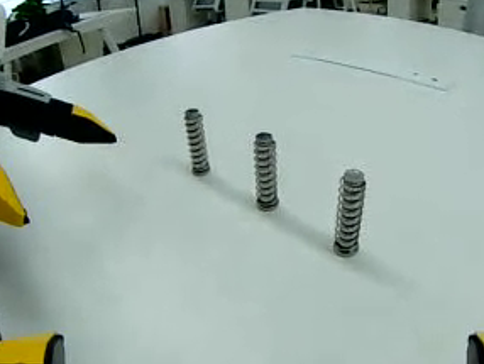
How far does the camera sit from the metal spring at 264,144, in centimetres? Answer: approx. 24.4 cm
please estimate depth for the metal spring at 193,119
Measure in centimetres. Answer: approx. 28.9 cm
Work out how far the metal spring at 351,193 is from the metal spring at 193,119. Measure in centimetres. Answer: approx. 15.0 cm
